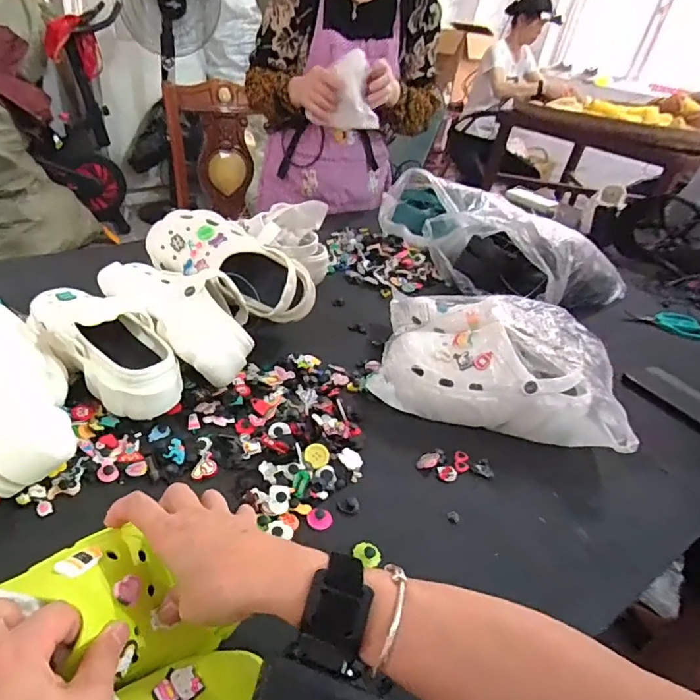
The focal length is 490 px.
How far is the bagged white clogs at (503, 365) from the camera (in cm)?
70.1
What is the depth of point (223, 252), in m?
0.686
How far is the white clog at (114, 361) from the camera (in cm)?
62.7
